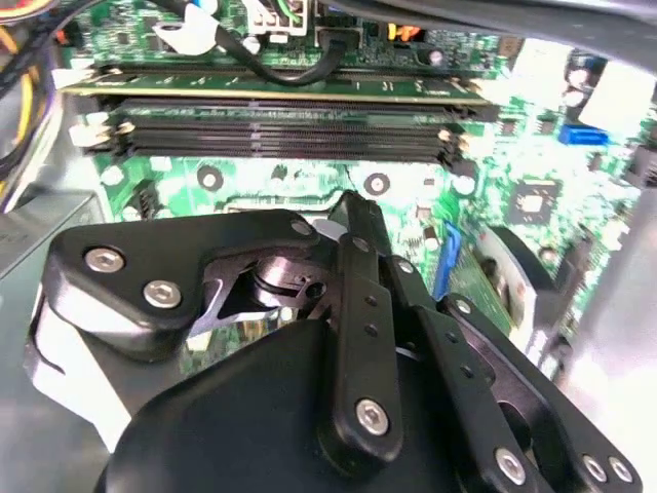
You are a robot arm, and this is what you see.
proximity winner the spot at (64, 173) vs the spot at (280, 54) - the spot at (280, 54)
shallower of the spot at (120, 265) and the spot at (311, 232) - the spot at (120, 265)
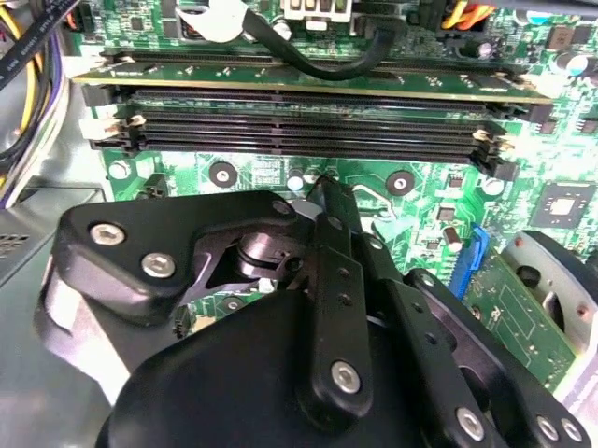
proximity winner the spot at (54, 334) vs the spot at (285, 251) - the spot at (54, 334)
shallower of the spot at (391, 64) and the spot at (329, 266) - the spot at (329, 266)
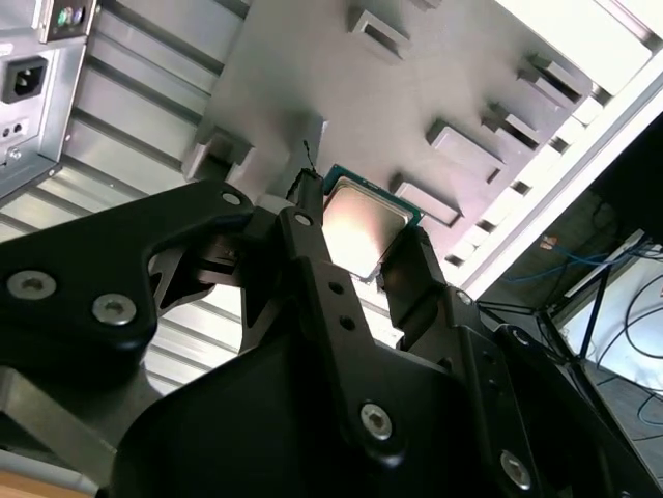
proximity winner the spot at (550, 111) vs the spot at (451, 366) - the spot at (451, 366)
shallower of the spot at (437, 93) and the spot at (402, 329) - the spot at (402, 329)
